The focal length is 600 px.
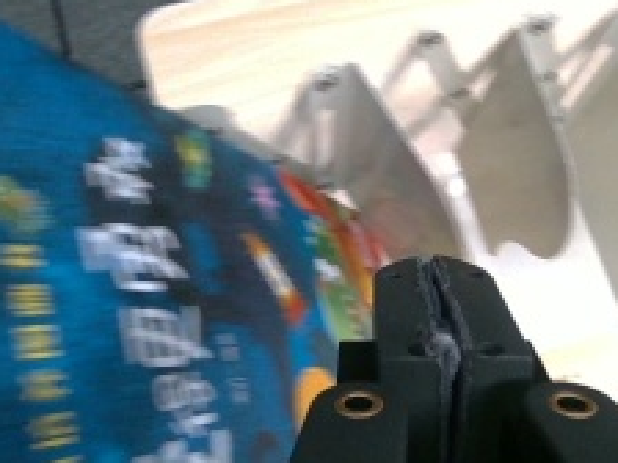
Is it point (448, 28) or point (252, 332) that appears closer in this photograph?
point (252, 332)

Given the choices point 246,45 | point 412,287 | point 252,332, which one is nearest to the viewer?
point 412,287

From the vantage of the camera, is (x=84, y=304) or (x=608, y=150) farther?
(x=608, y=150)

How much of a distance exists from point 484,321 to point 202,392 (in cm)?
10.4

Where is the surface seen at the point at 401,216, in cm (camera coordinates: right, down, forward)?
(4.8, -0.8, 30.8)

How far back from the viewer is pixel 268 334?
21.5 cm

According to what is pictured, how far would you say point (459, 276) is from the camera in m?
0.109

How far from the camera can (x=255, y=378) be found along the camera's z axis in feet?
0.639

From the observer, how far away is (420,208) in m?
0.281

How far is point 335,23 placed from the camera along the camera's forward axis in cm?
45.2

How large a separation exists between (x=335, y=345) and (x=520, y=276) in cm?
18.0

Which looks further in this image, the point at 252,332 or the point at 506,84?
the point at 506,84

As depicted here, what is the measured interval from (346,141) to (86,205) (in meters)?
0.175

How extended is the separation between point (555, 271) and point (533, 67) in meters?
0.170

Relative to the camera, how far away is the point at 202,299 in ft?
0.616

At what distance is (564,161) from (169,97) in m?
0.282

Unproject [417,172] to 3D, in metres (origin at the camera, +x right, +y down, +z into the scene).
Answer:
(0.048, -0.026, 0.261)

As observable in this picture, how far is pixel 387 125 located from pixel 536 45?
0.292ft

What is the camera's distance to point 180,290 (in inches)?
7.10

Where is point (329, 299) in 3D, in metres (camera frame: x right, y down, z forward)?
(0.010, 0.031, 0.277)

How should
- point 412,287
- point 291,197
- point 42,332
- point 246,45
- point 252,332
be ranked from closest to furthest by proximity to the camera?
point 412,287
point 42,332
point 252,332
point 291,197
point 246,45

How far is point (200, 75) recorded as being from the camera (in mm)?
438

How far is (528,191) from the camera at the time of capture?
29.4cm
